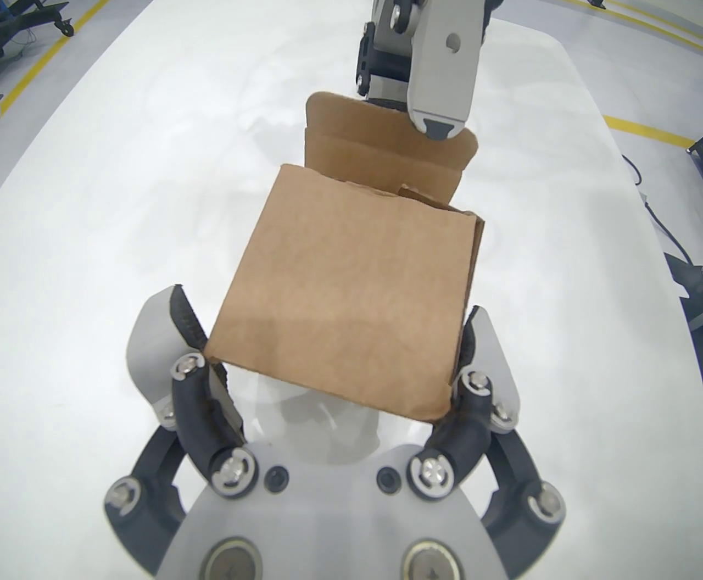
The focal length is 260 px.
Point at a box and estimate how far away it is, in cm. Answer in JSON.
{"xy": [347, 295], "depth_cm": 9.3}
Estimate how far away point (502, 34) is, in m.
0.345
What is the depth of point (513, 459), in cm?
7.2
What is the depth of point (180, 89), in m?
0.247
